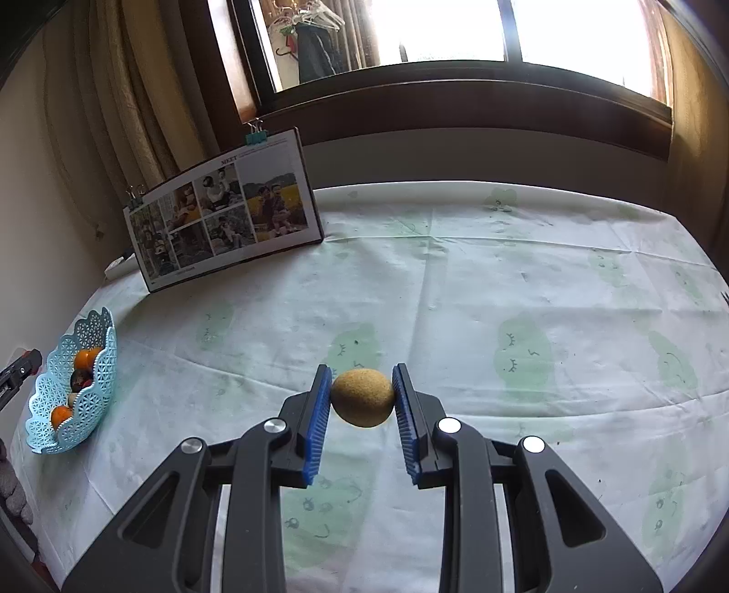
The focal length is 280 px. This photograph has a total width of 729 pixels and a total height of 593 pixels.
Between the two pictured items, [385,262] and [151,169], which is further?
[151,169]

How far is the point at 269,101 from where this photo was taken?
2.157ft

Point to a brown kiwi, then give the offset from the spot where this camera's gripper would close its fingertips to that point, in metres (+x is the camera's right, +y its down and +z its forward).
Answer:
(362, 397), offset (-0.001, 0.001, -0.026)

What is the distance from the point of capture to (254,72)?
0.583 metres

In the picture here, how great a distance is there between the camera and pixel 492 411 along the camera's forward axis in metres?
0.145

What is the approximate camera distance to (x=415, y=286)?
0.779 ft

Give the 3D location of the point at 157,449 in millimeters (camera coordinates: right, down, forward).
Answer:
(-165, 120, 158)

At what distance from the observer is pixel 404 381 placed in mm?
103

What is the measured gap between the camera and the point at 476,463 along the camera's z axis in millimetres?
58

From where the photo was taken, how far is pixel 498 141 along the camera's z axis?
0.485 m

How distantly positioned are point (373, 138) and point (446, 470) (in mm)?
658

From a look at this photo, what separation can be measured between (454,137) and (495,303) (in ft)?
1.585

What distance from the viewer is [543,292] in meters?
0.200

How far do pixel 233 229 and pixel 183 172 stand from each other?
110 millimetres

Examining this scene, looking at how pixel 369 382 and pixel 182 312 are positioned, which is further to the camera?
pixel 182 312

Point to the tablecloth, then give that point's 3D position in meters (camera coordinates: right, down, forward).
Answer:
(501,283), at (0.119, -0.015, 0.219)

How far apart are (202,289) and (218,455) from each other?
30.1 cm

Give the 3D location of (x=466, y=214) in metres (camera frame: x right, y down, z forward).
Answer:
(0.124, -0.103, 0.307)
